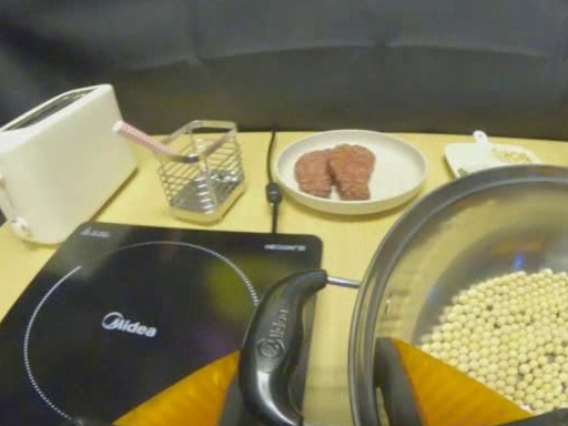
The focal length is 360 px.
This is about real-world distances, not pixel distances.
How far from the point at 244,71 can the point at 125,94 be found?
26.5cm

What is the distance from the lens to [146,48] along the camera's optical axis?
584 mm

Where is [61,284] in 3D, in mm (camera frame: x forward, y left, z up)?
(293, 220, -82)

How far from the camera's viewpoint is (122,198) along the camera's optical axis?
20.81 inches

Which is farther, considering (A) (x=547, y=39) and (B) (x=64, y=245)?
(A) (x=547, y=39)

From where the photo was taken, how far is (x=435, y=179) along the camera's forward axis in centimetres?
48.7

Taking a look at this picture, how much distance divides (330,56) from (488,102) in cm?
30.9

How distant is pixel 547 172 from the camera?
0.199 m

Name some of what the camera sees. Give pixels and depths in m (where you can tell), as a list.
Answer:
- wire basket (202, 166)
- white toaster (53, 161): 0.390 m
- cable (272, 185)
- black induction cooktop (125, 322): 0.255 m

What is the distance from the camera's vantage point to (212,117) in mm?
671

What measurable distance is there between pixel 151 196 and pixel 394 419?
50.5 centimetres

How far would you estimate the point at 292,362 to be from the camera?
0.119m

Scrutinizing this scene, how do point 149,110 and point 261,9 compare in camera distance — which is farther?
point 149,110

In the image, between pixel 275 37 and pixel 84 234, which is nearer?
pixel 84 234

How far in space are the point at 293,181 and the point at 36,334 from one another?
0.394 metres

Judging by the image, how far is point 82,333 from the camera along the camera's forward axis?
0.801 feet

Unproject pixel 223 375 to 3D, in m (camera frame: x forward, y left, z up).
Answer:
(0.122, 0.024, -0.071)

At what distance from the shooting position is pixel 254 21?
0.536m
